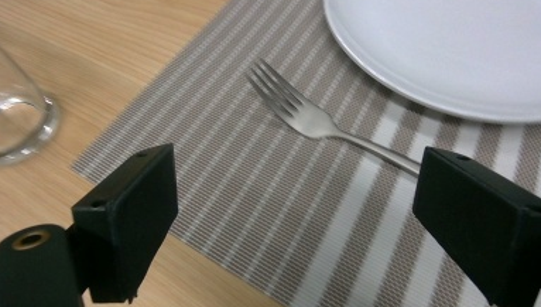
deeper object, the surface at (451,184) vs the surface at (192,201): the surface at (192,201)
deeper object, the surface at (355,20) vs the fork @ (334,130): the surface at (355,20)
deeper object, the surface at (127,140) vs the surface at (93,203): the surface at (127,140)
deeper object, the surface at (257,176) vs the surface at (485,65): the surface at (485,65)
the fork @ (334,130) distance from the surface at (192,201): 94 millimeters
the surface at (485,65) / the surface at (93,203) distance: 248 millimeters
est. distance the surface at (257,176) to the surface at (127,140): 87 millimeters
